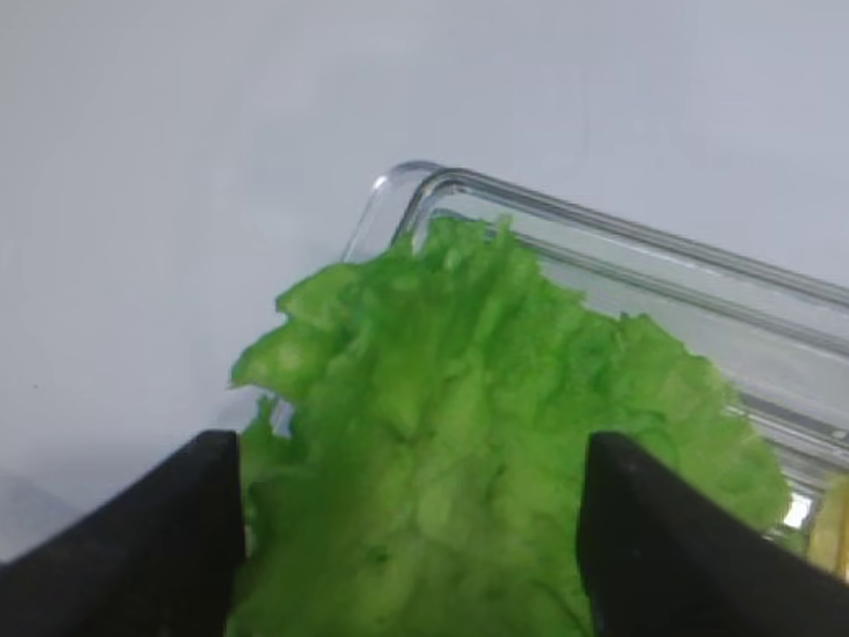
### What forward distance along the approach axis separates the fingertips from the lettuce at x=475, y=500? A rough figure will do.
Looking down the gripper's axis, the fingertips are behind the lettuce at x=475, y=500 by 38 mm.

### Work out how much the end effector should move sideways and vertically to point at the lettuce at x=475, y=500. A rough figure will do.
The planar move that aligns the end effector with the lettuce at x=475, y=500 is 14 mm to the right and 28 mm down.

